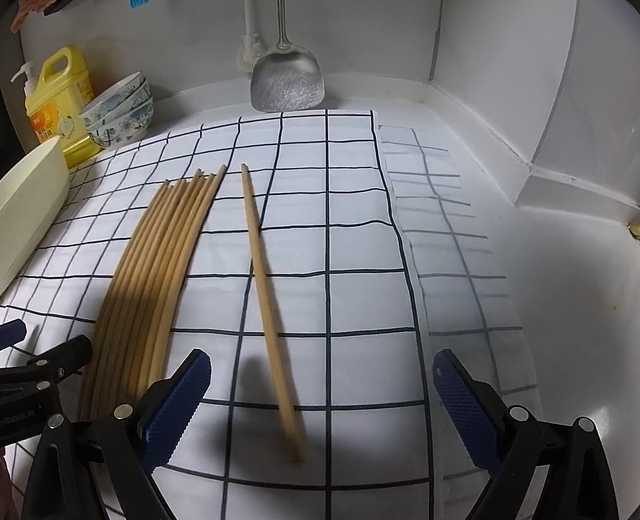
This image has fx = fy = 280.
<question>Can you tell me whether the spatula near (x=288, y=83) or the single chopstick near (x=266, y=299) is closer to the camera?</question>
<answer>single chopstick</answer>
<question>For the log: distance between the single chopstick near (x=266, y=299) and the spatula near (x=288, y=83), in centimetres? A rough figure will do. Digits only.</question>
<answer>28</answer>
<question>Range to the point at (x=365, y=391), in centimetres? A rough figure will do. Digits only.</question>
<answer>12</answer>
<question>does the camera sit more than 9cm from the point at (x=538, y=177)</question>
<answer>Yes.</answer>
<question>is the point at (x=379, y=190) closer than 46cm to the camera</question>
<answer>Yes.</answer>
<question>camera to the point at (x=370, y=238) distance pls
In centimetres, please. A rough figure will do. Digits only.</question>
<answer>18</answer>
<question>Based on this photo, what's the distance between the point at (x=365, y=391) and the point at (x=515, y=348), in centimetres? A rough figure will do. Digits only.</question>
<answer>10</answer>
